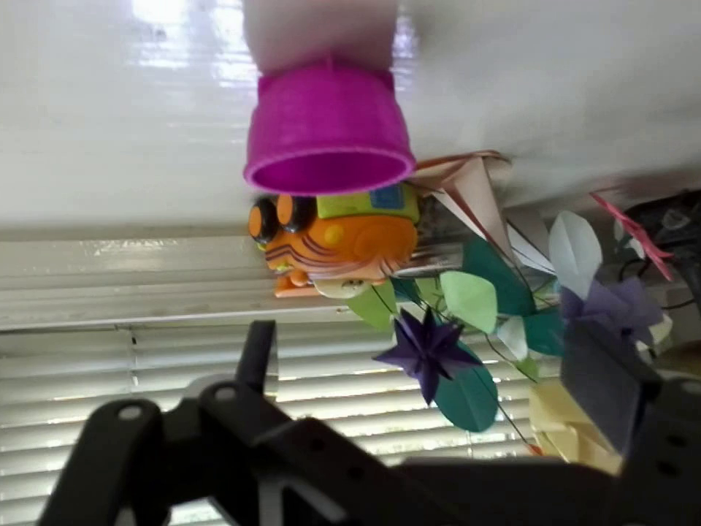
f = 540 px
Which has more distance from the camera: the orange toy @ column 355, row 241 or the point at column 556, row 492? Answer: orange toy @ column 355, row 241
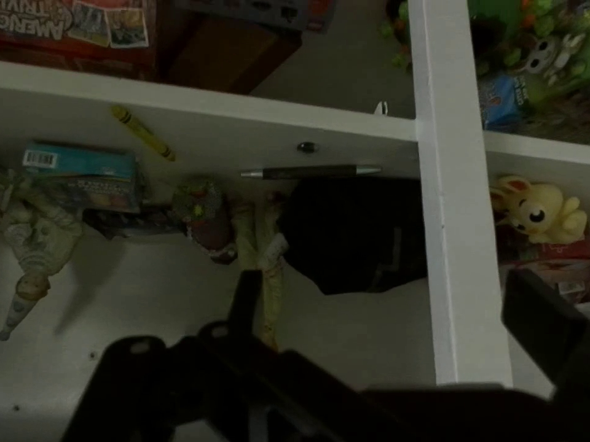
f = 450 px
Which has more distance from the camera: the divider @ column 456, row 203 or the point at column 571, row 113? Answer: point at column 571, row 113
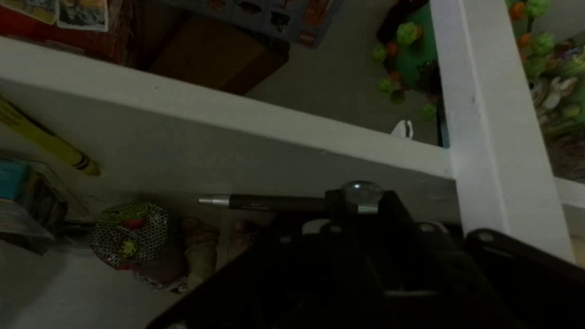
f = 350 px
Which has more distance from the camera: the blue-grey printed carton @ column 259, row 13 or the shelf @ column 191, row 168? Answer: blue-grey printed carton
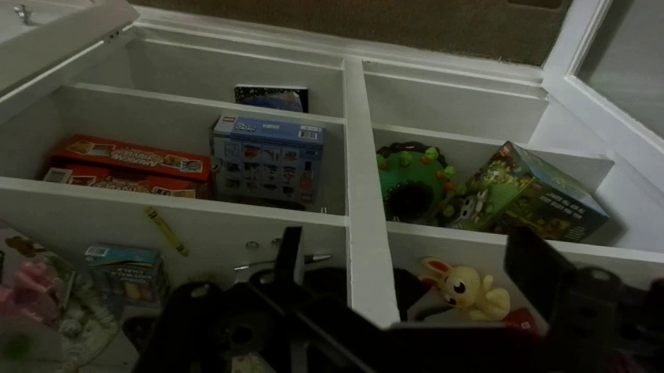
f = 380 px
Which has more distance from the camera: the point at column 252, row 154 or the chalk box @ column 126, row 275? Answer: point at column 252, row 154
